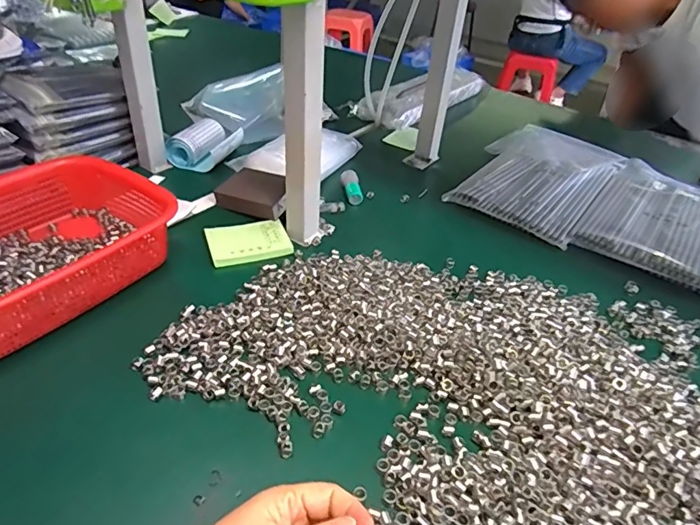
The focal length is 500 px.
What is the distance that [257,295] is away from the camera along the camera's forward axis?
1.749 ft

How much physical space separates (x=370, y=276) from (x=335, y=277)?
40 millimetres

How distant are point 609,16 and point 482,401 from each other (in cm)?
119.2

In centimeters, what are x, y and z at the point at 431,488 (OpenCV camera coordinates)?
(5.9, 16.5, 36.6)

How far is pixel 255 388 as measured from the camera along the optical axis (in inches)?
17.33

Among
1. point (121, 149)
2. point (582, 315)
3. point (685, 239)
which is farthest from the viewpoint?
point (121, 149)

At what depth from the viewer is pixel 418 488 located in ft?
1.203

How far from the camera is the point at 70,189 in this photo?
2.057ft

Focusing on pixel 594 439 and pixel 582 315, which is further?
pixel 582 315

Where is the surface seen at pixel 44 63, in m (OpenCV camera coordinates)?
(-0.463, -0.302, 0.760)

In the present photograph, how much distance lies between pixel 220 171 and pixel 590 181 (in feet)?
1.950

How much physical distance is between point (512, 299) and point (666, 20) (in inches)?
42.73

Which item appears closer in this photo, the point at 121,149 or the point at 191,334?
the point at 191,334

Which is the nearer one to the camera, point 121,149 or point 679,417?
point 679,417

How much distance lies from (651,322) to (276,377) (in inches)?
16.49

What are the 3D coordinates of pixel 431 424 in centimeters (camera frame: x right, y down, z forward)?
(7.0, 13.8, 42.7)

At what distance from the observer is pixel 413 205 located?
744 mm

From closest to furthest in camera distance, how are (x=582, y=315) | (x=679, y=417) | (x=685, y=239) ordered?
1. (x=679, y=417)
2. (x=582, y=315)
3. (x=685, y=239)

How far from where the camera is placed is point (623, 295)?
59.5cm

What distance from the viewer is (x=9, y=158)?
645 millimetres

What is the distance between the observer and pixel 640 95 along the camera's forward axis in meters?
1.370

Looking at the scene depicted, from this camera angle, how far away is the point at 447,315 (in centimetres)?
52.4

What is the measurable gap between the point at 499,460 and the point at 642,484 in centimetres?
11.0
